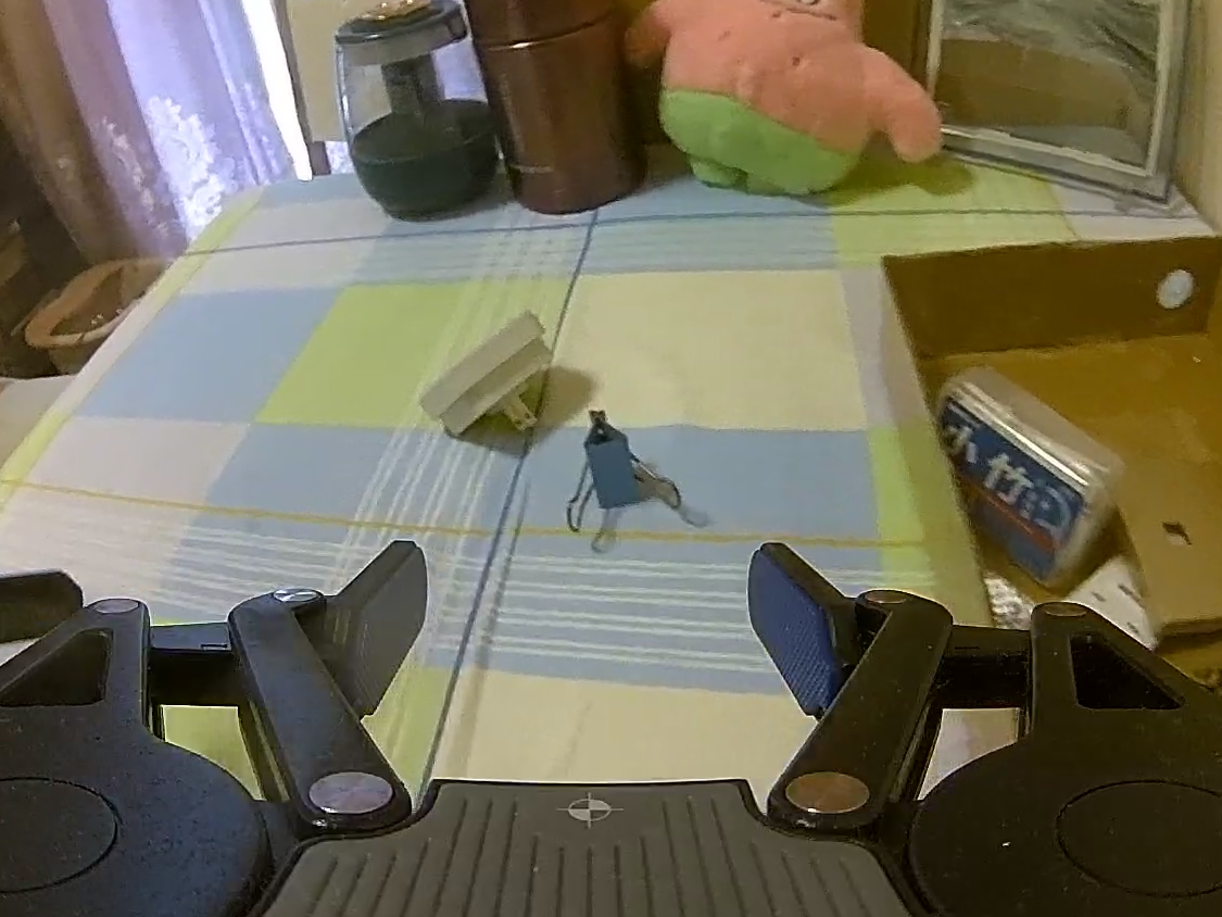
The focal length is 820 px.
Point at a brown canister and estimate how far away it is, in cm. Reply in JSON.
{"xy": [544, 21], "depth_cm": 53.2}
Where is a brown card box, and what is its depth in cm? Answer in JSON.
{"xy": [1201, 575], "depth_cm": 24.3}
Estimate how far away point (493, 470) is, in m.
0.41
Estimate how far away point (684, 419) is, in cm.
40.8
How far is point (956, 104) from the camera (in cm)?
55.5
